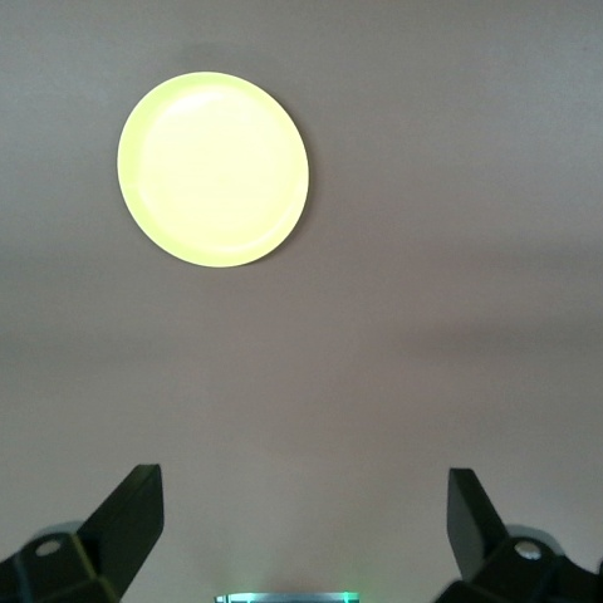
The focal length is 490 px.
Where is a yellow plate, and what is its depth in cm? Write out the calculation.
Position in the image: (211, 153)
Endpoints: (213, 73), (213, 265)
Apparent span = 265 − 73 = 192 px
Physical span ≈ 18.4 cm
Depth = focal length × physical span ÷ apparent span = 490 × 18.4 ÷ 192 = 47.0 cm
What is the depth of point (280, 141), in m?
0.475
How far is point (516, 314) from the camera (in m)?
0.541
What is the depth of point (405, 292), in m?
0.530
